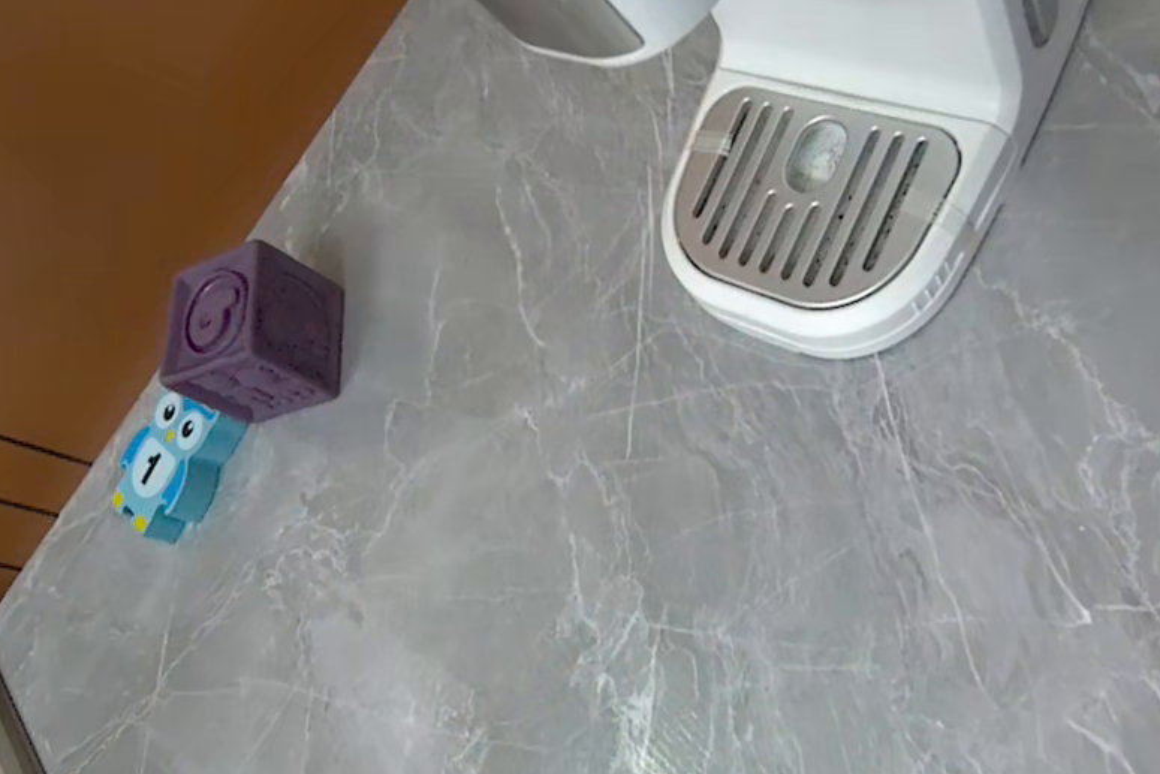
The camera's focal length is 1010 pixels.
- Suppose a fan blew on the purple cube-shaped block seen at 258,313 from the side that faces away from the centre of the picture. Which way would it get pushed, right or left?
- right
- In a Cartesian frame with y pointing up over the image, would subtracting the y of the owl block seen at 168,476 from the y of the purple cube-shaped block seen at 258,313 give a positive or negative number?
- positive
